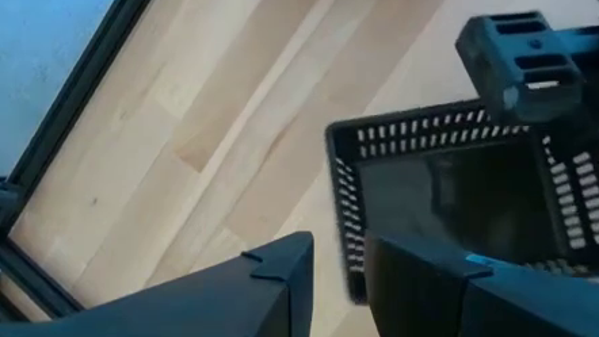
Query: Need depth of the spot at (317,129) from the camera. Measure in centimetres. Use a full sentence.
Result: Judging by eye, the spot at (317,129) is 39.5 cm from the camera.
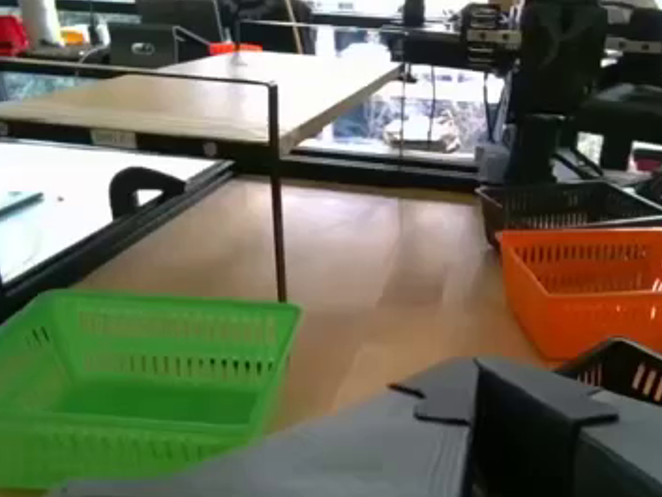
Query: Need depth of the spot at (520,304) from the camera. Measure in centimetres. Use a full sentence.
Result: Judging by eye, the spot at (520,304) is 43.0 cm from the camera.
